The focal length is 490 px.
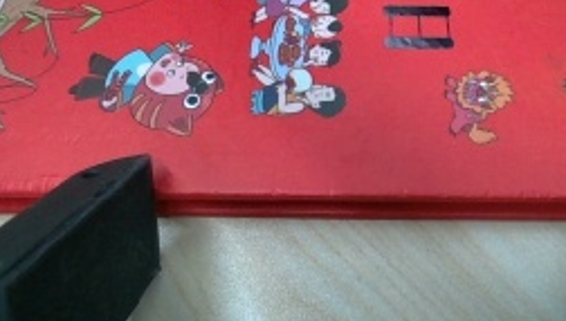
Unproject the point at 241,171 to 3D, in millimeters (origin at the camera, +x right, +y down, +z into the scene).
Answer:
(-7, 2, 92)

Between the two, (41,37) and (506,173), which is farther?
(41,37)

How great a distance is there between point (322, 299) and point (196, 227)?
1.08 inches

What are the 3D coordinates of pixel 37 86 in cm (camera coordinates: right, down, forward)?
(-4.9, -1.5, 10.5)

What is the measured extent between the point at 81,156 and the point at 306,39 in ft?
0.16

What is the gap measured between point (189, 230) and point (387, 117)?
0.143 ft

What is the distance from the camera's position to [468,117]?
91 mm

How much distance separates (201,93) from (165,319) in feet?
0.14

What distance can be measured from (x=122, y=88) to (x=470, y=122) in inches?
2.75

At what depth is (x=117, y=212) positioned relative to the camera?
76 mm

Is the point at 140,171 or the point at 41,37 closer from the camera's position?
the point at 140,171

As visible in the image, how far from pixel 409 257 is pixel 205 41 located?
0.06 metres

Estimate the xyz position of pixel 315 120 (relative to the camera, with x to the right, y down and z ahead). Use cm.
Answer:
(0.7, -0.8, 9.5)

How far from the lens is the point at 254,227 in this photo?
0.10 meters

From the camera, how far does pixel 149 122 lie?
99 millimetres

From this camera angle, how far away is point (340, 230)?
96 millimetres

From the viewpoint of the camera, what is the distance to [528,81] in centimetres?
9.3

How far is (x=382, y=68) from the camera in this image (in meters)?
0.10

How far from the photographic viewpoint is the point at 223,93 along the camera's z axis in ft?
0.33

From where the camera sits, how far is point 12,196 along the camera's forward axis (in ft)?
0.32

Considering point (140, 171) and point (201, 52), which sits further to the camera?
point (201, 52)
